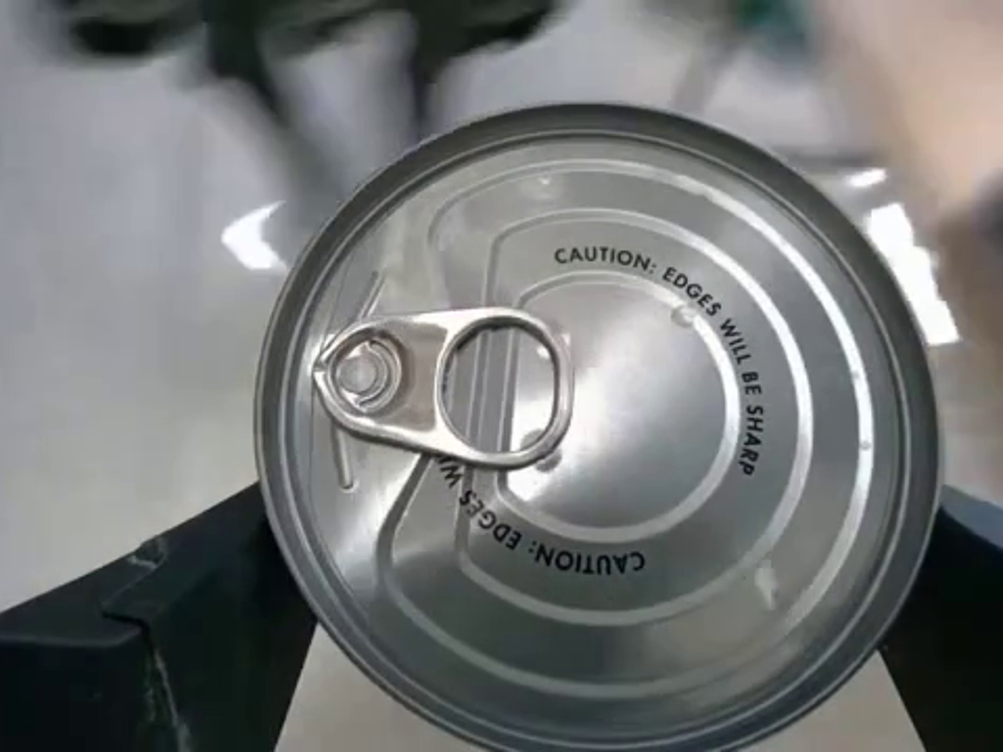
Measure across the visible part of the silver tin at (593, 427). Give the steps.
Actual span ≈ 8.0 cm
Edge pixels: (258, 427), (937, 427)
Span in pixels = 937 − 258 = 679 px
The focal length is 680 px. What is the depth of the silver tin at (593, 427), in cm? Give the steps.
Depth = focal length × actual span ÷ span in pixels = 680 × 8.0 ÷ 679 = 8.0 cm
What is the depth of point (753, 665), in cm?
7.4
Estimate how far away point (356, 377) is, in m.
0.081
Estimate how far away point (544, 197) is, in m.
0.089
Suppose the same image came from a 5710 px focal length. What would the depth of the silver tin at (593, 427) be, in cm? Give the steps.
Depth = focal length × actual span ÷ span in pixels = 5710 × 8.0 ÷ 679 = 67.3 cm
